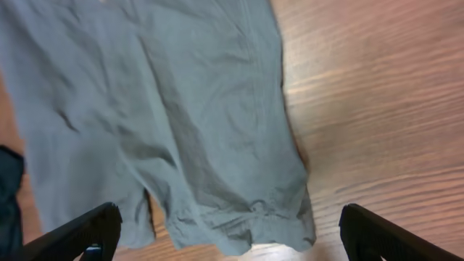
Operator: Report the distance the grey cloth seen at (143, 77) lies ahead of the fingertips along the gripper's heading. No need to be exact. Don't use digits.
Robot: three hundred twenty-nine millimetres
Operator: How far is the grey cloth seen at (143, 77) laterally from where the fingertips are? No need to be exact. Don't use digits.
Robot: left: one hundred forty-nine millimetres
